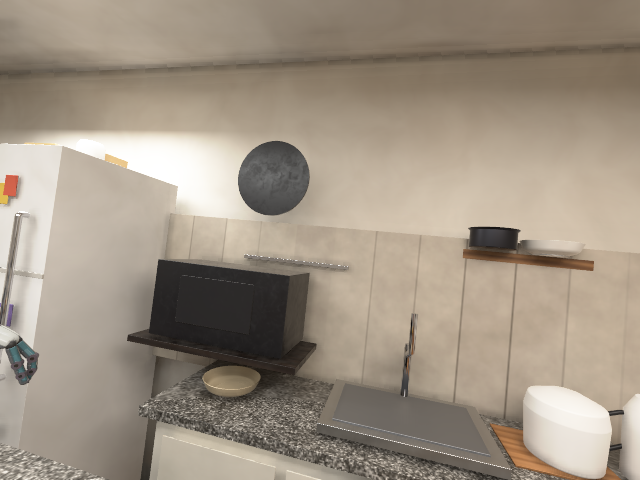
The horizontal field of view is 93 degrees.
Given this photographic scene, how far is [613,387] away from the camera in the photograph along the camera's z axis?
1312mm

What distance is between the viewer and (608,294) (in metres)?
1.34

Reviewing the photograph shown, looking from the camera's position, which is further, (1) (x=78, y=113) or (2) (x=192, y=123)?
(1) (x=78, y=113)

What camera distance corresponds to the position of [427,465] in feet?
3.33

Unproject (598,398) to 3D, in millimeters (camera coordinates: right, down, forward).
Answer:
(1219, 694, 1322)

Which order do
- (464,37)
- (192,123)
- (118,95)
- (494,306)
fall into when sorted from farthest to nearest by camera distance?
(118,95), (192,123), (464,37), (494,306)

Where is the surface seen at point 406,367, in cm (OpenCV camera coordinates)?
(40.2, 59.3, 140.5)

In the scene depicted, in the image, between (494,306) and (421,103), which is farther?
(421,103)

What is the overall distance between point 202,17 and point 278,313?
159.3 centimetres

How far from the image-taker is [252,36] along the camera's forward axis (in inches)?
67.28

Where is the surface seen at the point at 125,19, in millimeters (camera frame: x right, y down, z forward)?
(-1083, -1228, 1681)

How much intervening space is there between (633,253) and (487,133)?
0.84 metres

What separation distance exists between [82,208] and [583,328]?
229.9 centimetres

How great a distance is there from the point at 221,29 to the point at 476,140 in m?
1.53

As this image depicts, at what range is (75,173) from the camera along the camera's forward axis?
1300mm

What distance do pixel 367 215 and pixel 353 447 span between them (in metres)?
1.11

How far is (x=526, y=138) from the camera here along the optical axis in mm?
1573

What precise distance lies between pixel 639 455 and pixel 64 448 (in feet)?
7.47

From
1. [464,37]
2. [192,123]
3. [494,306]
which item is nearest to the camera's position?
[494,306]

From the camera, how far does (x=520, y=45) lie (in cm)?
156.3

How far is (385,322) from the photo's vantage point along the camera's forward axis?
1543 mm

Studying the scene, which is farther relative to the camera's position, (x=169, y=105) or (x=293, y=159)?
(x=169, y=105)

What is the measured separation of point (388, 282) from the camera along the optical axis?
1.55 meters
